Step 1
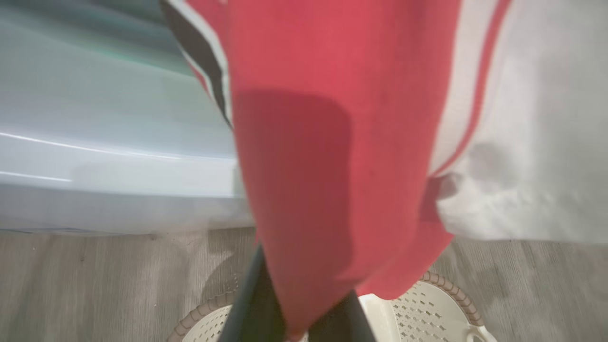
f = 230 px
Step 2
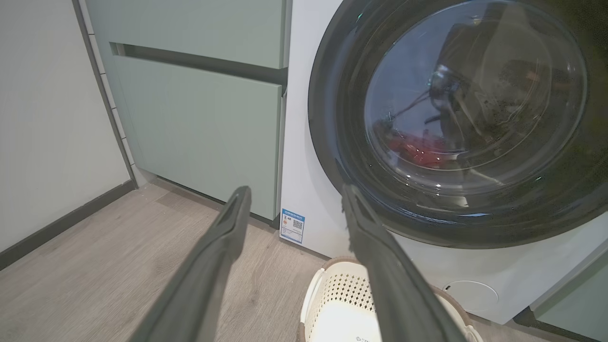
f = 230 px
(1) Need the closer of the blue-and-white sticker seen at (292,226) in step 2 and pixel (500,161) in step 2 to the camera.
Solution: The nearer one is pixel (500,161) in step 2.
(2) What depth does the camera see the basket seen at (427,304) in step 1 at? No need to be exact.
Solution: It's roughly 25 cm from the lens.
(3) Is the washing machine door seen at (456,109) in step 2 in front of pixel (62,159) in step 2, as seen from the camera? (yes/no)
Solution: Yes
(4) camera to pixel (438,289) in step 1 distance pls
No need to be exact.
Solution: Looks like 23 cm.
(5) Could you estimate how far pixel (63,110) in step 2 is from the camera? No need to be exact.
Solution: Its depth is about 64 cm.
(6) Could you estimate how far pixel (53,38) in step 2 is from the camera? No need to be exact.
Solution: Close to 56 cm.
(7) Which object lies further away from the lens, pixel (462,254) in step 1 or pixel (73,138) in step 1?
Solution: Pixel (462,254) in step 1 is more distant.
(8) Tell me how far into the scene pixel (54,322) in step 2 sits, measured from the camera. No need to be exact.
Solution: Close to 53 cm.
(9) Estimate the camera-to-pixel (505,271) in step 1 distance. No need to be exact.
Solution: Around 41 cm.
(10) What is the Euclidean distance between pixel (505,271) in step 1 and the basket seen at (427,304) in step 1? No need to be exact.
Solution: Roughly 28 cm.
